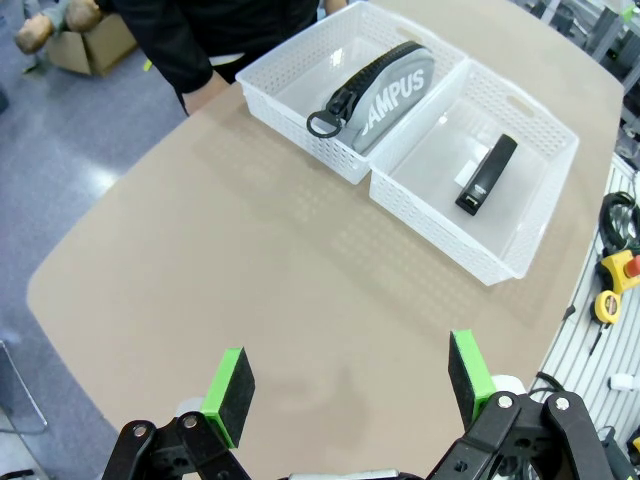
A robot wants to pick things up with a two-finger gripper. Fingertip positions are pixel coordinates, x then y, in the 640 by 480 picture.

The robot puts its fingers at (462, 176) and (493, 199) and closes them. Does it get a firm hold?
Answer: Yes

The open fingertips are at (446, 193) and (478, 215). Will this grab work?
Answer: No

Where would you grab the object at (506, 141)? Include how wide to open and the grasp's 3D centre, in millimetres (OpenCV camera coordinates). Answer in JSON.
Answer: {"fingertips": [[470, 164], [501, 186]], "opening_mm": 52, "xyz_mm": [222, -97, 456]}

